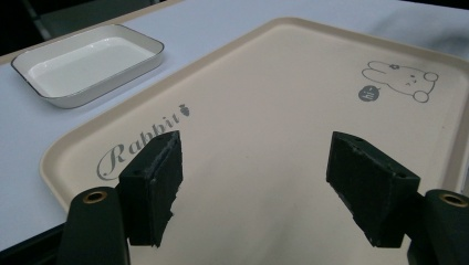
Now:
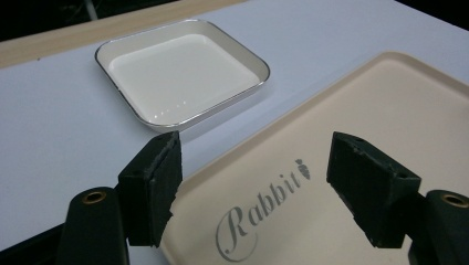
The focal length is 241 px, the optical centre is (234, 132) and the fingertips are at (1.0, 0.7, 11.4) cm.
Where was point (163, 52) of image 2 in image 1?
[78, 55]
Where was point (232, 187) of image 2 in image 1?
[119, 131]
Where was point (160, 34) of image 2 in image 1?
[75, 42]
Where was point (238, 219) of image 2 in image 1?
[119, 152]
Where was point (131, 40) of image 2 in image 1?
[45, 49]
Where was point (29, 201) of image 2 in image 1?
out of view
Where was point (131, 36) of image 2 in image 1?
[45, 46]
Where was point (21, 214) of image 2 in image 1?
out of view
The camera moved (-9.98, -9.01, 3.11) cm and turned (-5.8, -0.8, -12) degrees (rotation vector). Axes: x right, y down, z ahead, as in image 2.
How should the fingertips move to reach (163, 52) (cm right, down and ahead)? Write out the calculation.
In image 1: (78, 55)
Lens distortion: small
With the camera's turn undone = (78, 55) rotated by (5.8, 0.8, 12) degrees = (98, -4)
Parallax in x = 98 - 163 = -65 px
Pixels from centre = 98 - 234 = -136 px
Depth = (focal length * move right - pixels from centre * move ahead) / parallax = (241 * (-9.98) - (-136) * 3.11) / (-65) = (-2405.18 - (-422.96)) / (-65) = -1982.22 / (-65) = 30.5 cm
Right of the camera ~ -9.1 cm
Down from the camera ~ -10.3 cm
Offset = (right, down, depth) - fingertips = (-9.1, -10.3, 30.5) - (1.0, 0.7, 11.4) = (-10.1, -11.0, 19.1) cm
Is that point where the fingertips would close? no
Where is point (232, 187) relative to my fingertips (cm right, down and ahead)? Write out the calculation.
In image 1: (119, 131)
Lens distortion: small
With the camera's turn undone = (119, 131) rotated by (5.8, 0.8, 12) degrees = (127, 83)
Parallax in x = 127 - 232 = -105 px
Pixels from centre = 127 - 234 = -107 px
Depth = (focal length * move right - pixels from centre * move ahead) / parallax = (241 * (-9.98) - (-107) * 3.11) / (-105) = (-2405.18 - (-332.77)) / (-105) = -2072.41 / (-105) = 19.7 cm
Right of the camera = (x - centre x) * depth / focal length = (232 - 234) * 19.7 / 241 = -0.2 cm
Down from the camera = (y - centre y) * depth / focal length = (187 - 132) * 19.7 / 241 = 4.5 cm
Offset = (right, down, depth) - fingertips = (-0.2, 4.5, 19.7) - (1.0, 0.7, 11.4) = (-1.2, 3.8, 8.3) cm
Is that point where the fingertips would close? no
